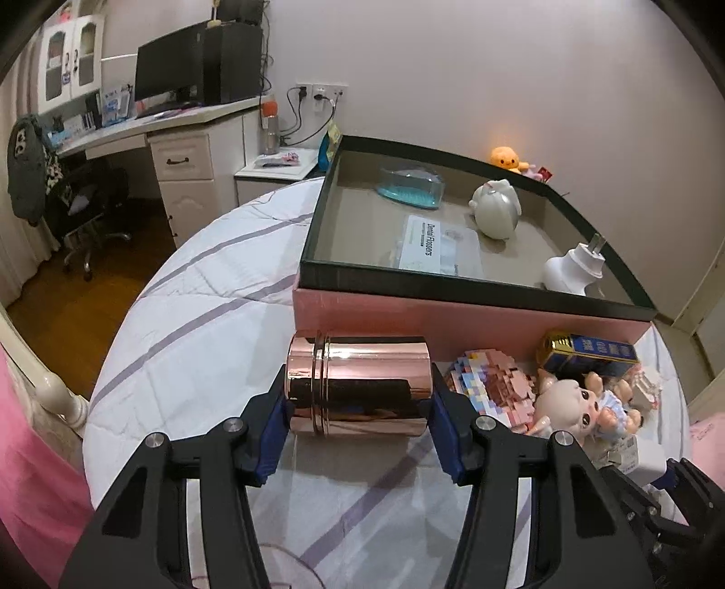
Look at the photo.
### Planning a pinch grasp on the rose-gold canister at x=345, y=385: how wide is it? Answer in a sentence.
The estimated width of the rose-gold canister at x=345, y=385 is 5.1 cm.

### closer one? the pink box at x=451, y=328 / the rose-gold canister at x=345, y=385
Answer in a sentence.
Comparing the pink box at x=451, y=328 with the rose-gold canister at x=345, y=385, the nearer to the camera is the rose-gold canister.

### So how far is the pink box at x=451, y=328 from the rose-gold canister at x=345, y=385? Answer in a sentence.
From the pink box at x=451, y=328 to the rose-gold canister at x=345, y=385 it is 6.3 cm.

